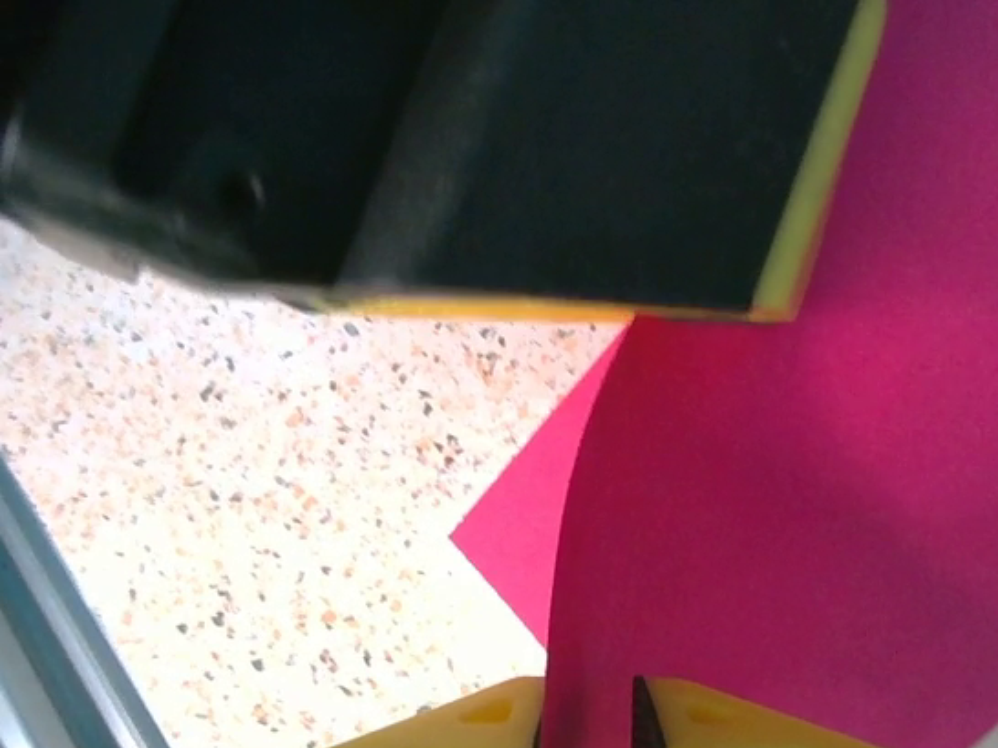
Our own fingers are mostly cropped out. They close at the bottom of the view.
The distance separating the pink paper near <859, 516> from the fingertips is 6.2 cm.
